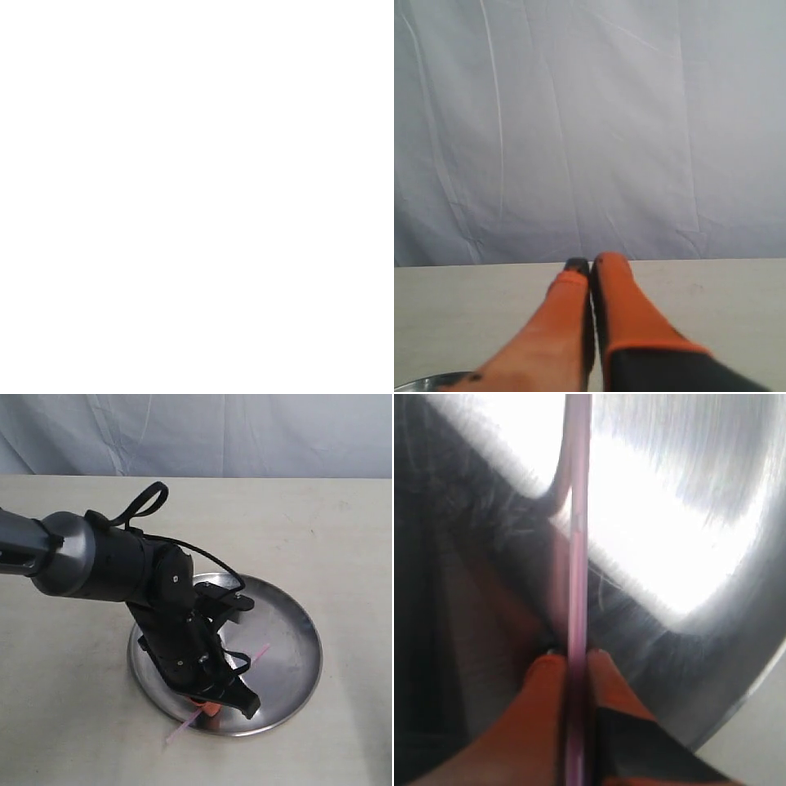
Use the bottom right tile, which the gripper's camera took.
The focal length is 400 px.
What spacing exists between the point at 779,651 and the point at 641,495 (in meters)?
0.066

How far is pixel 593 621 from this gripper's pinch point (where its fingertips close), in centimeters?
1.7

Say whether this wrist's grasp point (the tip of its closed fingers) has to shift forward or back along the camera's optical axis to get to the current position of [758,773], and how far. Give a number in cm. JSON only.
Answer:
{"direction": "forward", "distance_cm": 3.7}

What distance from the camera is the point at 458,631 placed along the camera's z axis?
0.111 meters

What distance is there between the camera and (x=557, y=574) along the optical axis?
114mm

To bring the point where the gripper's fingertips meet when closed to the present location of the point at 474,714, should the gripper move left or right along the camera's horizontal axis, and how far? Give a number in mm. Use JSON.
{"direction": "left", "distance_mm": 30}

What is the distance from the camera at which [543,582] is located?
0.114 meters

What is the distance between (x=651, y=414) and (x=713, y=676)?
8.2cm

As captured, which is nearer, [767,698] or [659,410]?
[659,410]

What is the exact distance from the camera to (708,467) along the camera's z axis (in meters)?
0.118

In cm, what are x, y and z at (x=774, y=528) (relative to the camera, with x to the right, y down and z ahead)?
(5.7, -1.9, 12.7)

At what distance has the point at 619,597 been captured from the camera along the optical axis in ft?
0.399

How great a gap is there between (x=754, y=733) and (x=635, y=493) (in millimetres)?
100

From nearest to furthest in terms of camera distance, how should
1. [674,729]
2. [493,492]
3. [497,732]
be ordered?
[497,732] → [493,492] → [674,729]

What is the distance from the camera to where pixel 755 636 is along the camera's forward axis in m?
0.132

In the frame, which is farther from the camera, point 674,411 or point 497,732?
point 674,411

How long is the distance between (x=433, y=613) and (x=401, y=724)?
33 mm

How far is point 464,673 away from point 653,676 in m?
0.058

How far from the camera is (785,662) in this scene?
0.488 ft

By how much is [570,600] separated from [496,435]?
4.9 centimetres

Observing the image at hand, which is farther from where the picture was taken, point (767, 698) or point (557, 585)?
point (767, 698)

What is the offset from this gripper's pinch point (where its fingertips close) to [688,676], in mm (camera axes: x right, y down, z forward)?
(35, 1, 11)

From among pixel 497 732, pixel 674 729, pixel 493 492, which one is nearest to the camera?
pixel 497 732

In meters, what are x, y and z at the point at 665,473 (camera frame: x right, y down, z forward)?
(0.022, -0.033, 0.115)

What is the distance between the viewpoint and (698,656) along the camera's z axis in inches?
5.18

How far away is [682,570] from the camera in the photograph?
125 mm

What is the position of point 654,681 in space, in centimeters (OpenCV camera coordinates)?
(2.0, 2.9, 13.1)
